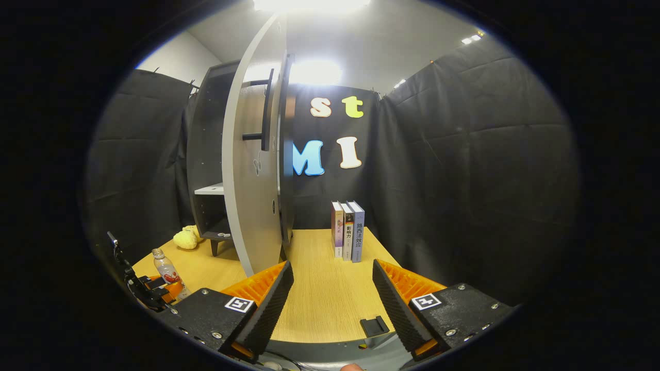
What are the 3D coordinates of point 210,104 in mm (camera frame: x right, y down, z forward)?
(-532, -428, 486)

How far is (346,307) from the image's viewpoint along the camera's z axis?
355mm

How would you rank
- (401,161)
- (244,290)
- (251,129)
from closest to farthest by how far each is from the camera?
1. (244,290)
2. (251,129)
3. (401,161)

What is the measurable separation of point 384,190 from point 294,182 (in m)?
0.66

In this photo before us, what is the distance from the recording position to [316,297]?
15.72 inches

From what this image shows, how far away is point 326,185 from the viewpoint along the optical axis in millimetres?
1183

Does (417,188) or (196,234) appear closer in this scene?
(196,234)

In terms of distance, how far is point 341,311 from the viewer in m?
0.34

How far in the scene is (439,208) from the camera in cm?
70.3

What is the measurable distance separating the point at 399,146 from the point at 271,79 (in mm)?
1083

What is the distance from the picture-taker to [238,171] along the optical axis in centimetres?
17.3

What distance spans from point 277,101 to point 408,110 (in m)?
0.92

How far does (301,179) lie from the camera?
3.829ft

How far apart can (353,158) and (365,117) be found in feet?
1.52

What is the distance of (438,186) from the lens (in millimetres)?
716

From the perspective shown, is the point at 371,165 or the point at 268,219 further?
the point at 371,165

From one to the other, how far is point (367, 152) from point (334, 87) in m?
0.78

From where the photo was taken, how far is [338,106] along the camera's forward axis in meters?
1.24

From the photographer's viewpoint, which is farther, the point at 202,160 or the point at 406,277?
the point at 202,160

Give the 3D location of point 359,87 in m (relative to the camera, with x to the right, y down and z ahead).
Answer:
(0.290, -1.159, 1.329)

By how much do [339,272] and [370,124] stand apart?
4.148 feet

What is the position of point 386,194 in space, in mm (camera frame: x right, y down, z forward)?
(409, 40, 1130)

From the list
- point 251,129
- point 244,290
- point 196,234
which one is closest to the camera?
point 244,290
